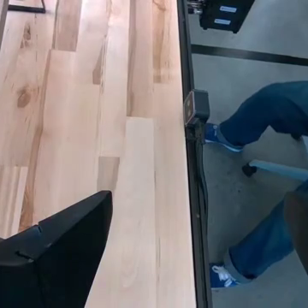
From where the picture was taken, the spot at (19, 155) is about 15.8 inches away.
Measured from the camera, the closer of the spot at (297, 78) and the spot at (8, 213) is the spot at (8, 213).
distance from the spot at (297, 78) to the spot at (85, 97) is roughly 63.0 inches
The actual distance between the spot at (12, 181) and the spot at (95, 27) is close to 12.0 inches.
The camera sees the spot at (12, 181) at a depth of 15.2 inches.
